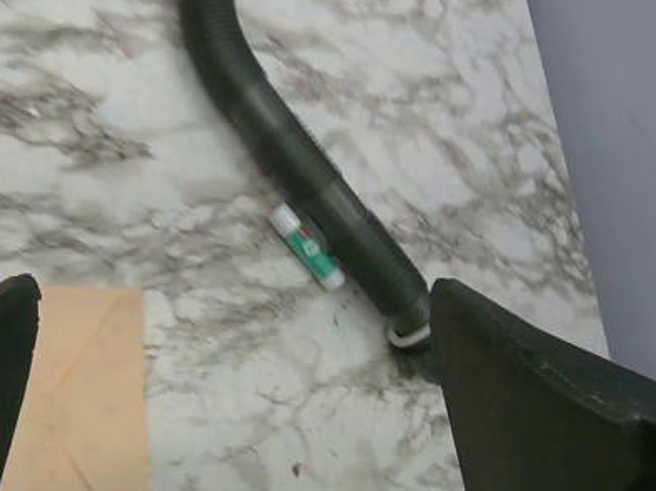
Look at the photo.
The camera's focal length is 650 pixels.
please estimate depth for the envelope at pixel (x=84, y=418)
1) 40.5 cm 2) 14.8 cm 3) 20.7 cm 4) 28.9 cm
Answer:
1
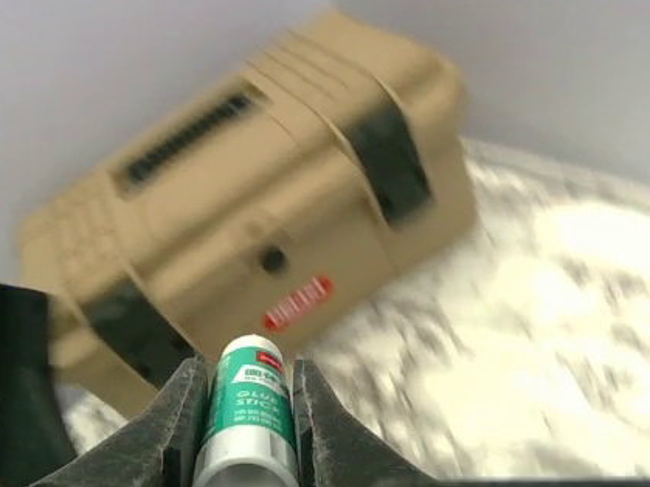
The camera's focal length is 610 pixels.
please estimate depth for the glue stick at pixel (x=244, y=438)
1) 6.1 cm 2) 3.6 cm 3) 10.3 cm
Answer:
3
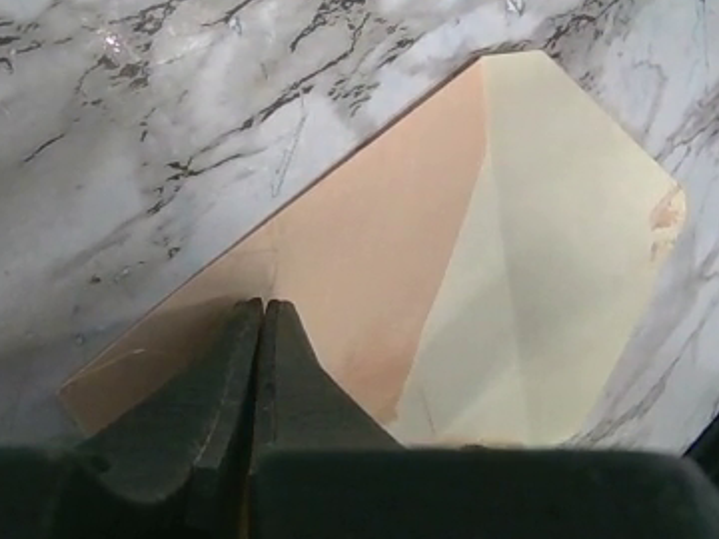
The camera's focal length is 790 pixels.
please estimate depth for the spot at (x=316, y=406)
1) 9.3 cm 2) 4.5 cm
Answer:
1
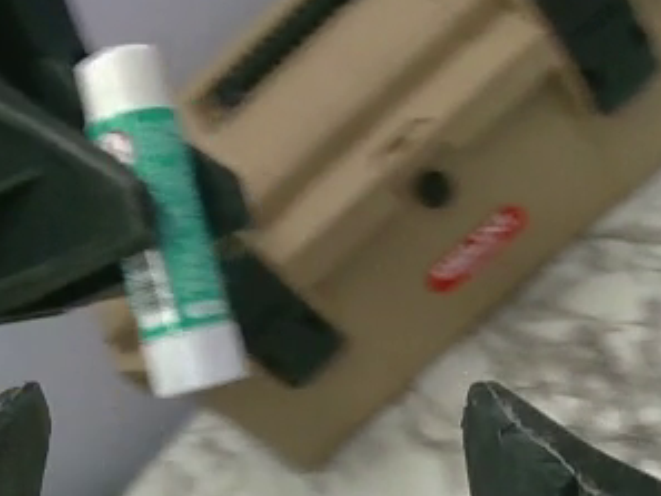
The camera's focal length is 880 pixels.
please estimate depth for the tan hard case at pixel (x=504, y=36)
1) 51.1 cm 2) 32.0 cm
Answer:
1
